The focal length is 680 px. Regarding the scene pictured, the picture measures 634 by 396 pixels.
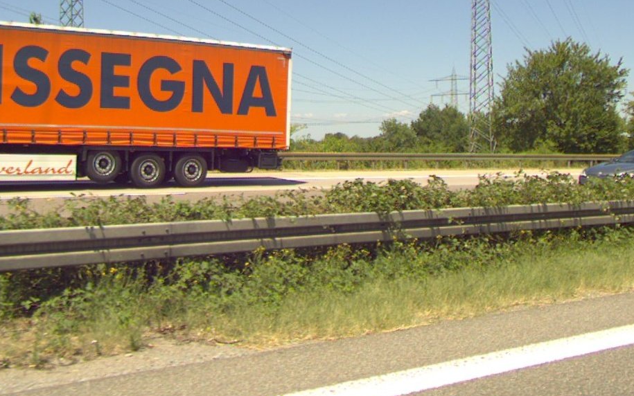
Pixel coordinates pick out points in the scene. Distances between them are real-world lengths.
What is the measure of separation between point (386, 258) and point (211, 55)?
13.2 m

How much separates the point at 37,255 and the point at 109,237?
64cm

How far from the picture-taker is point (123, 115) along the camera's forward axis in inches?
695

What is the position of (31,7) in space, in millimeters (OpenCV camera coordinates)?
(-11612, -7432, 26108)

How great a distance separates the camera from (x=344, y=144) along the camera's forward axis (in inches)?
1324

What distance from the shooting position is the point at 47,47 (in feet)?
53.3

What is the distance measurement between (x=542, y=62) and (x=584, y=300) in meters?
42.6

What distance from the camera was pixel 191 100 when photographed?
740 inches

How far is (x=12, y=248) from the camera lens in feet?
17.0

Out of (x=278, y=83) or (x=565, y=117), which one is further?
(x=565, y=117)

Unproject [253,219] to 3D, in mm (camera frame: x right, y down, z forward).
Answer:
(-599, 189, 6400)

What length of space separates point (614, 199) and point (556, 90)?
1542 inches

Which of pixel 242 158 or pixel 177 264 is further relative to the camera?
pixel 242 158

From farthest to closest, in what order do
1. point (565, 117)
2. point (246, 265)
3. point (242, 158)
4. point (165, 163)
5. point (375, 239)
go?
point (565, 117), point (242, 158), point (165, 163), point (375, 239), point (246, 265)

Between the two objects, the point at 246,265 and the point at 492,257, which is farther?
the point at 492,257

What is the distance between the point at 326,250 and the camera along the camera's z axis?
7182 mm

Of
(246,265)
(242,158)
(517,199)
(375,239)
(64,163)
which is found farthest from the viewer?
(242,158)

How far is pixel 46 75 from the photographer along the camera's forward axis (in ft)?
53.4

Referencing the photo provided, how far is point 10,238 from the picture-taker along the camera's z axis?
202 inches

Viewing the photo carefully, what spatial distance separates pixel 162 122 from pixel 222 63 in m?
2.44

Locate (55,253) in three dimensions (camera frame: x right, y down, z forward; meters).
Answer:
(-2.11, 0.44, 5.35)

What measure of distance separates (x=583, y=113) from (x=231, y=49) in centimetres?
3298

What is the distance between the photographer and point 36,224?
549cm
